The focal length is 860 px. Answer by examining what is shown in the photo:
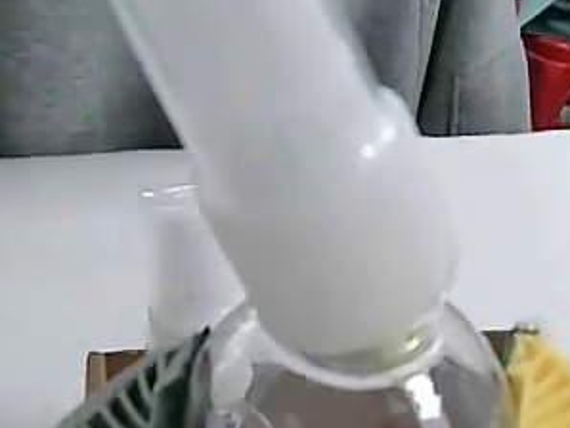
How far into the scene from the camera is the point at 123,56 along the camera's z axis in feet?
1.419

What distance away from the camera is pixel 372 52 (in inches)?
19.93

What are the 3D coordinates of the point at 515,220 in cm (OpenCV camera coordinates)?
(13.2, 0.4, 48.9)

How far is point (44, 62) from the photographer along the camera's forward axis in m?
0.417

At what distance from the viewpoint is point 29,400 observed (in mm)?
332

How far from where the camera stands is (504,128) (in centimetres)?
56.4

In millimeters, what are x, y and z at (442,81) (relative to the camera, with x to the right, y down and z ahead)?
(100, -84, 538)

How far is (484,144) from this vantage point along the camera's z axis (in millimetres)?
560

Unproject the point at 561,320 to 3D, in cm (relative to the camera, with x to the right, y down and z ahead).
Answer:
(13.4, 5.1, 41.5)

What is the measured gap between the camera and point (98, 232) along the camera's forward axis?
0.425 m

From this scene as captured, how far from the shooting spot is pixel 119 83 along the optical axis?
44.1 centimetres

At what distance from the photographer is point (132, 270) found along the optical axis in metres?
0.408
